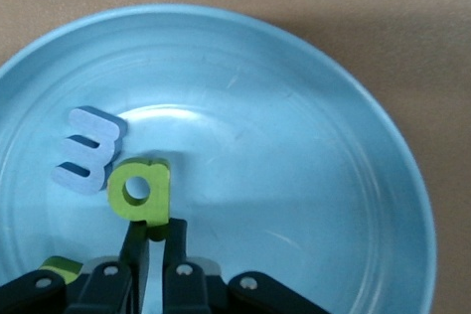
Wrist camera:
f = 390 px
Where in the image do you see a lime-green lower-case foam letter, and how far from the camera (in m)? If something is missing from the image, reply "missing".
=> (138, 191), 0.17 m
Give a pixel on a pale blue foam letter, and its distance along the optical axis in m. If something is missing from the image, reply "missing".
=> (88, 150), 0.17 m
